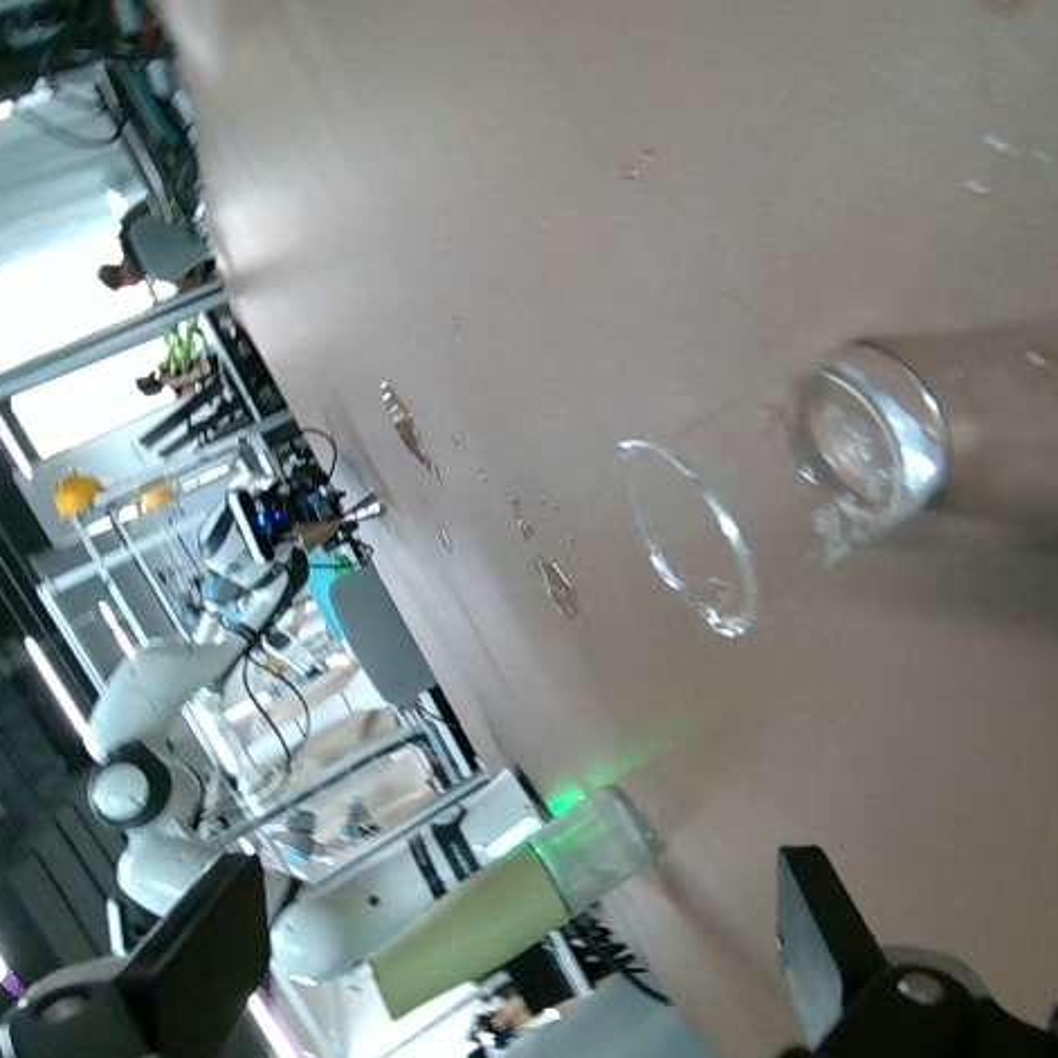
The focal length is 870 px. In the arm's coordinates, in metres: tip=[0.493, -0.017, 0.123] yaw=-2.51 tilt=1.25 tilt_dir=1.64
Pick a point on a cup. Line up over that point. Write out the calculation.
Cup: pixel (764, 493)
Going straight down, the gripper lands at: (999, 549)
Error right in the image ≈ -0.032 m
Error up in the image ≈ 0.021 m
Image right, in the arm's axes = (cos(yaw), sin(yaw)) = (cos(-2.51), sin(-2.51)) = (-0.807, -0.590)
Image up, in the arm's axes = (-sin(yaw), cos(yaw)) = (0.590, -0.807)
Move = error right · image right + error up · image up = -0.032 · (-0.807, -0.590) + 0.021 · (0.590, -0.807) = (0.038, 0.002) m
Goal = tip + move = (0.493, -0.017) + (0.038, 0.002) = (0.531, -0.015) m
Distance to move = √(0.038² + 0.002²) = 0.038 m
Lined up to begin with (within 0.02 m)? 0.038 ≥ 0.02, so no
